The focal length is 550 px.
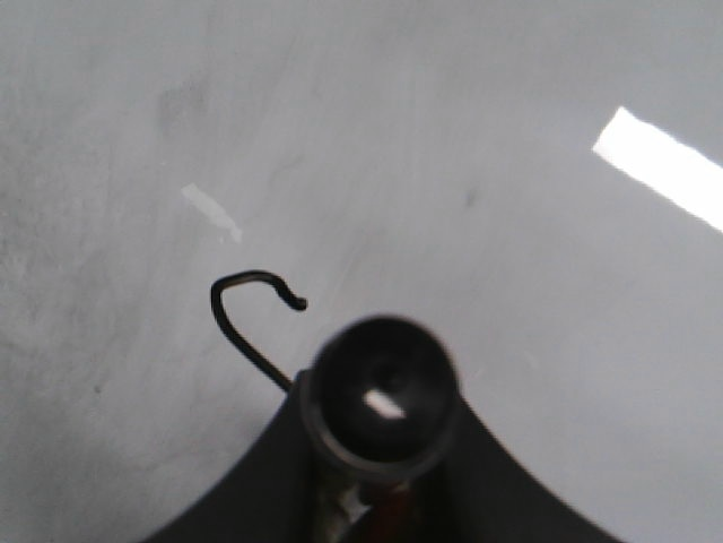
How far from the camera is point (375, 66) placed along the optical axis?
0.193m

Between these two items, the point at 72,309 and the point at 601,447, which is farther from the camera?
the point at 72,309

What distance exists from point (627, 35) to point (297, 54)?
110mm

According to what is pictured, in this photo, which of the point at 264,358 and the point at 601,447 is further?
the point at 264,358

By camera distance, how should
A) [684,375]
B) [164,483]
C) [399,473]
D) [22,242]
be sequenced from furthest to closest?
[22,242]
[164,483]
[684,375]
[399,473]

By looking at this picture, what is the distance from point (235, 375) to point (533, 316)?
0.321 ft

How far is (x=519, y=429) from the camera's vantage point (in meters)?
0.163

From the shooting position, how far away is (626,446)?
6.14 inches

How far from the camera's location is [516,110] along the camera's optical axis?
180 millimetres

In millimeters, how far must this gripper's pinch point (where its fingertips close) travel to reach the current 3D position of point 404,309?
62

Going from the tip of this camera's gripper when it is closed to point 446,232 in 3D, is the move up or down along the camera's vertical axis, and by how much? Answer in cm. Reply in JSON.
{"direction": "up", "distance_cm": 4.1}

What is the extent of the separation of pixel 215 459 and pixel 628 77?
0.179m

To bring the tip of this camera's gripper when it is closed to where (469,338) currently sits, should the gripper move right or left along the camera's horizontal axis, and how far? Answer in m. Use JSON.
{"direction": "right", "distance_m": 0.031}

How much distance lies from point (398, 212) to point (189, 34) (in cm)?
10.9

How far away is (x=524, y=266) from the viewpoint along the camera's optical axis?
0.171 m

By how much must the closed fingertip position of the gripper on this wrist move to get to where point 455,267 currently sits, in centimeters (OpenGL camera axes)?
(2.8, 2.9, -5.8)

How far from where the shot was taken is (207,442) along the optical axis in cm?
18.2

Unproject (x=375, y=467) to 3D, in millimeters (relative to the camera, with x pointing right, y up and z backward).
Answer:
(1, -30, -81)

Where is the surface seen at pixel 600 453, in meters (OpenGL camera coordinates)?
(0.066, -0.054, -0.157)

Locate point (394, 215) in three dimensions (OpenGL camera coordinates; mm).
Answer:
(10, 15, -182)

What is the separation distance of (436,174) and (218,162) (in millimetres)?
79

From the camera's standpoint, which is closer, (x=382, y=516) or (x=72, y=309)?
(x=382, y=516)

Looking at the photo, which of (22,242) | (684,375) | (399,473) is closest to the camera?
(399,473)

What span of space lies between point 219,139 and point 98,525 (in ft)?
0.450

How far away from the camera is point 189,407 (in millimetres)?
186

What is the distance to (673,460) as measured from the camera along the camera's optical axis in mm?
153

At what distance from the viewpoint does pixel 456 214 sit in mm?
178
